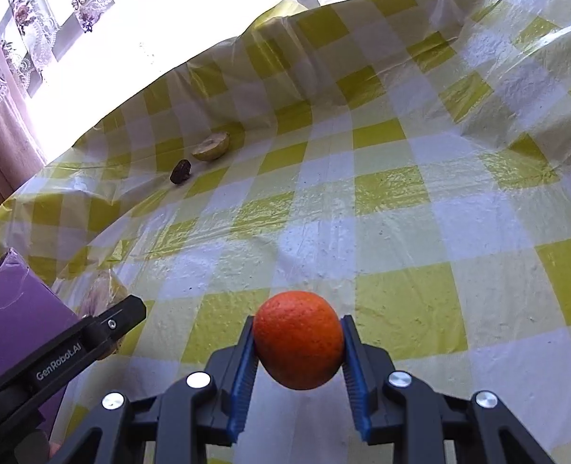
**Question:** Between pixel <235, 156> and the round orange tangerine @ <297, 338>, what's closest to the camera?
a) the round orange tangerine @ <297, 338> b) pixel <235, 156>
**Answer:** a) the round orange tangerine @ <297, 338>

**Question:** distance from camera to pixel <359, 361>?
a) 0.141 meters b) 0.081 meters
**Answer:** b) 0.081 meters

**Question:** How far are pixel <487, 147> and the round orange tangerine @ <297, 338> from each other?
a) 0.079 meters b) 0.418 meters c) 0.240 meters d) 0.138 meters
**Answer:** c) 0.240 meters

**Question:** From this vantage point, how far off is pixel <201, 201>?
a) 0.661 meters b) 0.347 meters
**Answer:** b) 0.347 meters

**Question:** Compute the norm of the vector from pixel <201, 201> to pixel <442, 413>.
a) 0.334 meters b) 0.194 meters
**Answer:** a) 0.334 meters

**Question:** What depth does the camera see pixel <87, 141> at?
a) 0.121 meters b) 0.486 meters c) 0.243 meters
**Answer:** b) 0.486 meters

